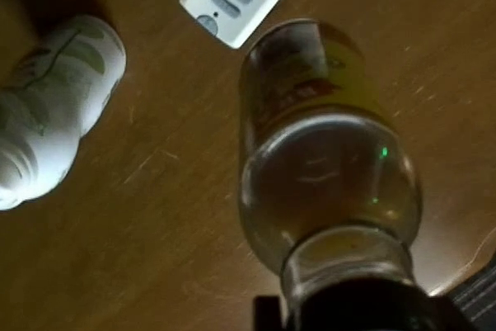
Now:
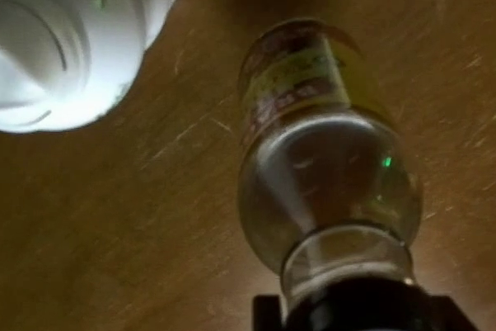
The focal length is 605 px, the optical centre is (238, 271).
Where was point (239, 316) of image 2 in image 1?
[208, 295]
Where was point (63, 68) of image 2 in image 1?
[19, 177]
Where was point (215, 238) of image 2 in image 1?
[179, 237]
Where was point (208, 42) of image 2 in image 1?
[151, 98]
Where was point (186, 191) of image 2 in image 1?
[152, 204]
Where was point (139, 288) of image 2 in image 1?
[128, 278]
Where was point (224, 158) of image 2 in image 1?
[176, 178]
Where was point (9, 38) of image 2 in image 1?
out of view
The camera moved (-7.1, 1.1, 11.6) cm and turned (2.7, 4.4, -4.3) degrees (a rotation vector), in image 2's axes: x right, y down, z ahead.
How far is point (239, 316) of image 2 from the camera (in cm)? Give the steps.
Same point in image 1: (208, 295)
Lens distortion: small
Without the rotation = (208, 295) rotated by (-2.7, -4.4, 4.3) degrees = (158, 320)
Parallax in x = 158 - 239 = -81 px
Pixels from centre = 158 - 238 = -80 px
Depth = (focal length * move right - pixels from centre * move ahead) / parallax = (605 * (-7.1) - (-80) * 11.6) / (-81) = (-4295.5 - (-928)) / (-81) = -3367.5 / (-81) = 41.6 cm
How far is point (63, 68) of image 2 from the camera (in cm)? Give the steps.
Same point in image 1: (19, 177)
Lens distortion: small
Without the rotation = (19, 177) rotated by (-2.7, -4.4, 4.3) degrees = (-26, 185)
Parallax in y = 185 - 68 = 117 px
Pixels from centre = 185 - 271 = -86 px
Depth = (focal length * move down - pixels from centre * move ahead) / parallax = (605 * 1.1 - (-86) * 11.6) / 117 = (665.5 - (-997.6)) / 117 = 1663.1 / 117 = 14.2 cm
